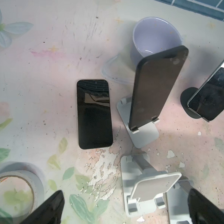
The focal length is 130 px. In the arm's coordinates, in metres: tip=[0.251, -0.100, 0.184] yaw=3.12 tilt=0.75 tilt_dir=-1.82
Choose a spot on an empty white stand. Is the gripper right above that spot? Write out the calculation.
Empty white stand: at (154, 186)
Spot straight below the gripper: (105, 172)
Offset right in the picture ≈ 0.061 m
Offset up in the picture ≈ -0.011 m
Picture right, in the arm's axes = (cos(yaw), sin(yaw)) = (cos(3.12), sin(3.12)) = (-1.000, 0.022)
Picture up, in the arm's axes = (-sin(yaw), cos(yaw)) = (-0.022, -1.000)
Move = offset right · picture right + offset up · picture up = 0.061 · (-1.000, 0.022) + (-0.011) · (-0.022, -1.000) = (-0.061, 0.012) m
Goal = tip + move = (0.251, -0.100) + (-0.061, 0.012) = (0.190, -0.088) m
Distance to move = √((-0.061)² + 0.012²) = 0.062 m
Lined up (within 0.02 m)? 0.062 ≥ 0.02, so no
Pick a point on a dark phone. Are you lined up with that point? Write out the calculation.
Dark phone: at (158, 87)
Spot straight below the gripper: (105, 172)
Offset right in the picture ≈ 0.060 m
Offset up in the picture ≈ 0.116 m
Picture right, in the arm's axes = (cos(yaw), sin(yaw)) = (cos(3.12), sin(3.12)) = (-1.000, 0.022)
Picture up, in the arm's axes = (-sin(yaw), cos(yaw)) = (-0.022, -1.000)
Move = offset right · picture right + offset up · picture up = 0.060 · (-1.000, 0.022) + 0.116 · (-0.022, -1.000) = (-0.063, -0.115) m
Goal = tip + move = (0.251, -0.100) + (-0.063, -0.115) = (0.188, -0.215) m
Distance to move = √((-0.063)² + (-0.115)²) = 0.131 m
Lined up (within 0.02 m)? 0.131 ≥ 0.02, so no
